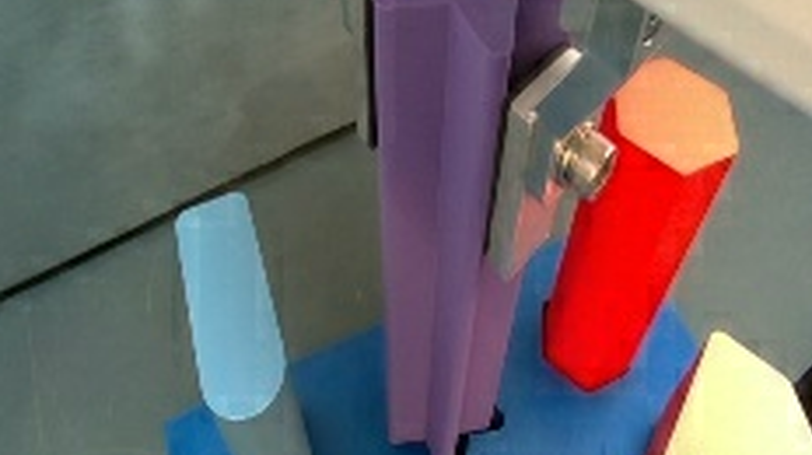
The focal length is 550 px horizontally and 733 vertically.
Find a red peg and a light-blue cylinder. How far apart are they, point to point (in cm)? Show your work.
Red peg: pixel (624, 243), depth ≈ 18.4 cm
Light-blue cylinder: pixel (250, 362), depth ≈ 13.1 cm
Difference across the image ≈ 11.3 cm
Depth difference = 18.4 - 13.1 = 5.3 cm
Straight-line distance = sqrt(difference across the image^2 + depth difference^2) = sqrt(11.3^2 + 5.3^2) = 12.5 cm
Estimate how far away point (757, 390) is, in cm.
18.3
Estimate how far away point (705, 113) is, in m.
0.170
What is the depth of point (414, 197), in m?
0.152
